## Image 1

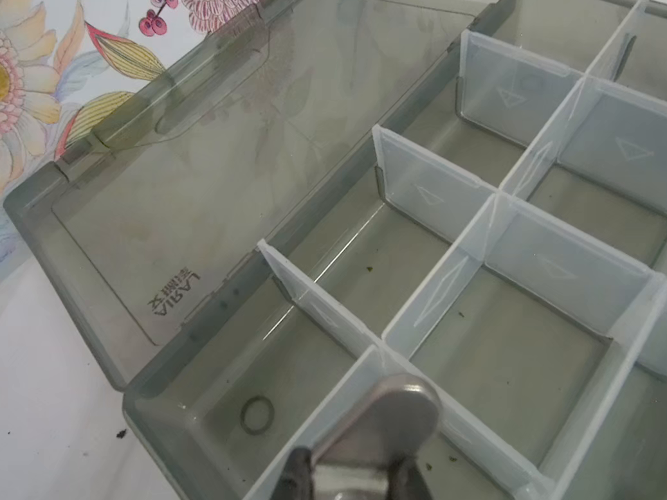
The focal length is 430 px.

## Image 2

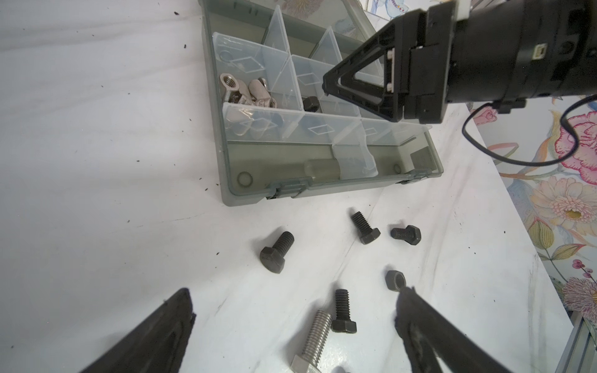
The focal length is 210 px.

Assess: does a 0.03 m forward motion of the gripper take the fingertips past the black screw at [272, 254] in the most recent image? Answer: No.
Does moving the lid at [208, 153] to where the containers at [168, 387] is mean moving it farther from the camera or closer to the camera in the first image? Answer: Closer.
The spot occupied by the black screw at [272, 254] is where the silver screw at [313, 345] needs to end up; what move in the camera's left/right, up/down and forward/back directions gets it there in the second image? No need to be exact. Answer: 0.03 m to the left, 0.07 m up, 0.00 m forward.
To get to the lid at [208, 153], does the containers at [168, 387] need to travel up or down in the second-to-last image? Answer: Up.
